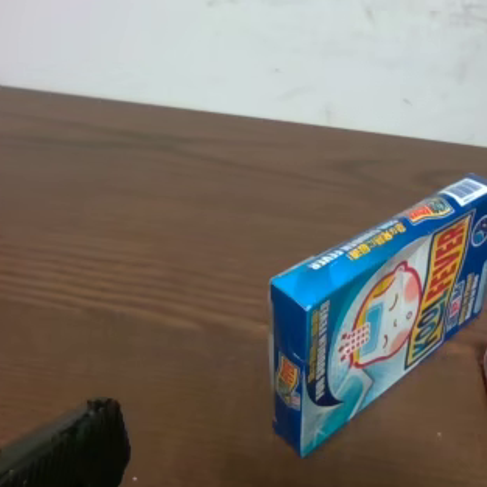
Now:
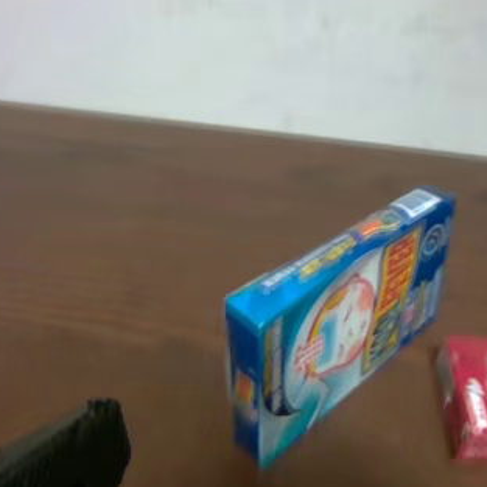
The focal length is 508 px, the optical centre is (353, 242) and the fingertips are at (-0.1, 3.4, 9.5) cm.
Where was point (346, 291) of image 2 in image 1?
[393, 279]
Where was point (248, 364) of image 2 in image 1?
[292, 350]
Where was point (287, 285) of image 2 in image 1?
[334, 269]
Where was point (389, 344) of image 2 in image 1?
[433, 338]
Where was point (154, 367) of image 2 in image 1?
[194, 353]
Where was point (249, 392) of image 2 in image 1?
[293, 379]
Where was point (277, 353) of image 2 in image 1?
[322, 340]
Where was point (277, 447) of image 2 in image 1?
[317, 438]
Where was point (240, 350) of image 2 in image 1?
[284, 335]
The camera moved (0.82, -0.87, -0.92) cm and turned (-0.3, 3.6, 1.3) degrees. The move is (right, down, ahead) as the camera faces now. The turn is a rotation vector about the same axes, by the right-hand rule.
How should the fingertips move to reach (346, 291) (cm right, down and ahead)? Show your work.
In image 1: (393, 279)
Lens distortion: small
With the camera's turn undone = (393, 279) rotated by (0.3, -3.6, -1.3) degrees = (362, 276)
Parallax in x = 362 - 346 = 16 px
Pixels from centre = 362 - 353 = 9 px
Depth = (focal length * move right - pixels from centre * move ahead) / parallax = (508 * 0.82 - 9 * (-0.92)) / 16 = (416.56 - (-8.28)) / 16 = 424.84 / 16 = 26.6 cm
Right of the camera = (x - centre x) * depth / focal length = (346 - 353) * 26.6 / 508 = -0.4 cm
Down from the camera = (y - centre y) * depth / focal length = (291 - 242) * 26.6 / 508 = 2.6 cm
Offset = (right, down, depth) - fingertips = (-0.4, 2.6, 26.6) - (-0.1, 3.4, 9.5) = (-0.3, -0.8, 17.1) cm
Is that point where the fingertips would close? no
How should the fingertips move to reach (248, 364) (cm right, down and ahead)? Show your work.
In image 1: (292, 350)
Lens distortion: small
With the camera's turn undone = (292, 350) rotated by (0.3, -3.6, -1.3) degrees = (262, 350)
Parallax in x = 262 - 248 = 14 px
Pixels from centre = 262 - 353 = -91 px
Depth = (focal length * move right - pixels from centre * move ahead) / parallax = (508 * 0.82 - (-91) * (-0.92)) / 14 = (416.56 - 83.72) / 14 = 332.84 / 14 = 23.8 cm
Right of the camera = (x - centre x) * depth / focal length = (248 - 353) * 23.8 / 508 = -4.9 cm
Down from the camera = (y - centre y) * depth / focal length = (364 - 242) * 23.8 / 508 = 5.7 cm
Offset = (right, down, depth) - fingertips = (-4.9, 5.7, 23.8) - (-0.1, 3.4, 9.5) = (-4.8, 2.3, 14.3) cm
Is that point where the fingertips would close? no
